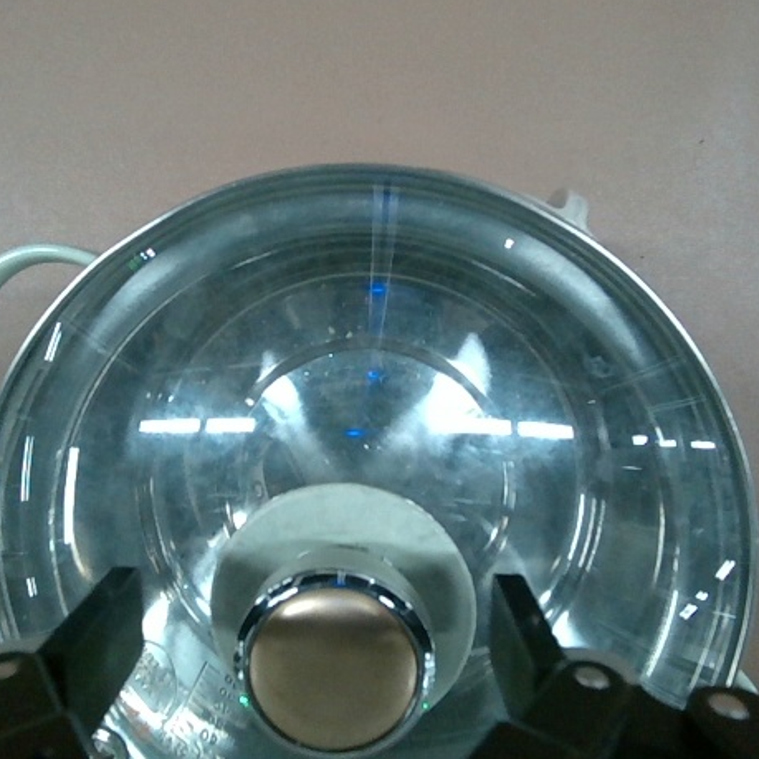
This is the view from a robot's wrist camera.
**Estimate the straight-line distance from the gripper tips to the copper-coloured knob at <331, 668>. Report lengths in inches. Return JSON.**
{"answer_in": 1.2}

